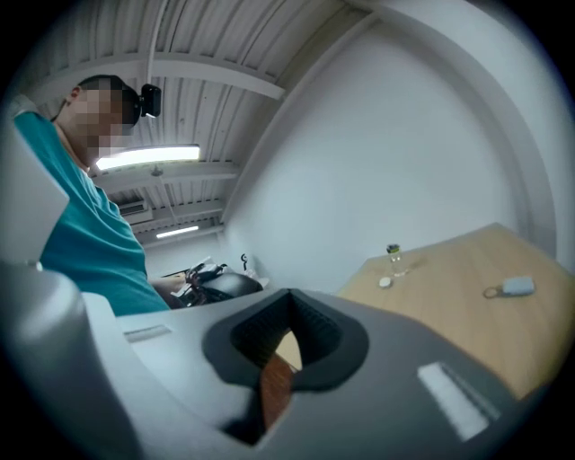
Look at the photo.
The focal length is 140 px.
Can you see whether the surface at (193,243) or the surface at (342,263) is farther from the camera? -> surface at (193,243)
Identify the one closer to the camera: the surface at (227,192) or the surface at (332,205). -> surface at (332,205)
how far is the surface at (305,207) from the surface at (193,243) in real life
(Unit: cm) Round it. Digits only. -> 453
